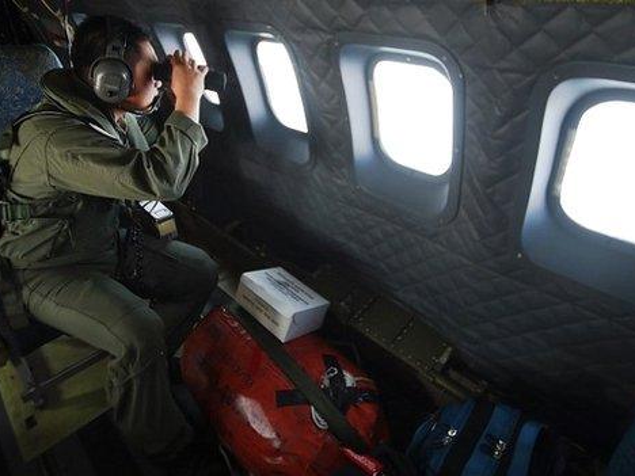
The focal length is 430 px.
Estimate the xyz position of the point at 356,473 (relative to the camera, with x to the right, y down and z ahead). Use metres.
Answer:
(0.17, 1.08, 2.00)

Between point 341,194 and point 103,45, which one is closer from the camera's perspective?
point 103,45

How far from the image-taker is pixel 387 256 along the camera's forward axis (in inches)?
113

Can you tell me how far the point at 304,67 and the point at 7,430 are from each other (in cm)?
288

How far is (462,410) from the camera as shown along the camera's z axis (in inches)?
90.1

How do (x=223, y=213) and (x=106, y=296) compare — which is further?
(x=223, y=213)

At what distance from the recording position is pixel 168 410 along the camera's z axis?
2.20 m

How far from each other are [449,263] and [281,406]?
3.97ft

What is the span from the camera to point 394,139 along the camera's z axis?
2654mm

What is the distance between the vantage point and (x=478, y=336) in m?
2.62

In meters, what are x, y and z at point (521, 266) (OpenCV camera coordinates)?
(0.98, 0.14, 2.17)

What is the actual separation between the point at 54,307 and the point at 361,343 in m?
1.82

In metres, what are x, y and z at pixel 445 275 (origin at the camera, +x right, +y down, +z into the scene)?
(0.74, 0.22, 2.58)

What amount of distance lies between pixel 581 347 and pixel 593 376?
17cm

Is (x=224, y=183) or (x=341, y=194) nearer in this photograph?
(x=341, y=194)

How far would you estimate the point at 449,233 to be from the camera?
2403 mm

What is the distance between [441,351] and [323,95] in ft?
5.59

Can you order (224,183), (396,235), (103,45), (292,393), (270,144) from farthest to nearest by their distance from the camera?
(224,183) → (270,144) → (396,235) → (292,393) → (103,45)

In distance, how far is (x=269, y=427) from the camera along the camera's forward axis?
7.19 ft

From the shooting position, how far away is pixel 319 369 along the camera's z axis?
2.46m

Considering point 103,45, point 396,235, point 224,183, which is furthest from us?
point 224,183

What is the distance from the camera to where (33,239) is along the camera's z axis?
6.75 feet

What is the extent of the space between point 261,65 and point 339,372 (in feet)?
7.01
